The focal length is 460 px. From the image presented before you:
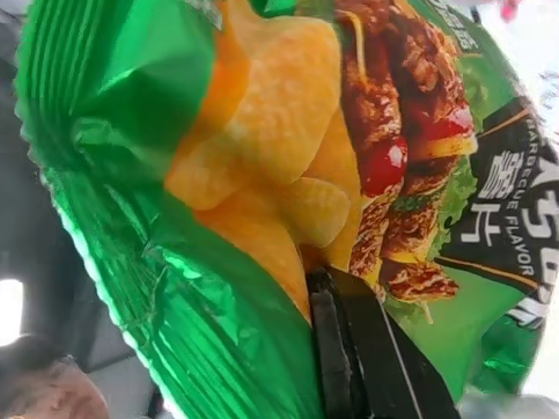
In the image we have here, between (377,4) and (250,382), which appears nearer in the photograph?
(250,382)

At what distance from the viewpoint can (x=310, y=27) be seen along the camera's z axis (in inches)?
3.33

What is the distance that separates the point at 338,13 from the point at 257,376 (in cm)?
7.2

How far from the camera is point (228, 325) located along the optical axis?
0.206 ft

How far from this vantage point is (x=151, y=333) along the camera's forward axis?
0.066m

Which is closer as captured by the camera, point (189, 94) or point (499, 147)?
point (189, 94)

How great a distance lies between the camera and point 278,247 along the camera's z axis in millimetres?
78

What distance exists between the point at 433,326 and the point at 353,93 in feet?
0.214

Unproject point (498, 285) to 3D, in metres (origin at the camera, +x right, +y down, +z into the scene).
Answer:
(0.060, 0.021, 0.129)

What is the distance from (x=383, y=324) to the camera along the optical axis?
0.074 metres

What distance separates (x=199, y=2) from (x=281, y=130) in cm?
2.3

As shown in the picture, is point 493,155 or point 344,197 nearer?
point 344,197

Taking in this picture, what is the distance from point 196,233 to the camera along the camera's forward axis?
70 mm

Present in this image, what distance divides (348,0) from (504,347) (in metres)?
0.112

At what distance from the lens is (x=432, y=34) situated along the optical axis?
11.3 centimetres

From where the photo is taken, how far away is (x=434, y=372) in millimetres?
70

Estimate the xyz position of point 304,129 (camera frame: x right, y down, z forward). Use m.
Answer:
(0.004, -0.014, 0.082)
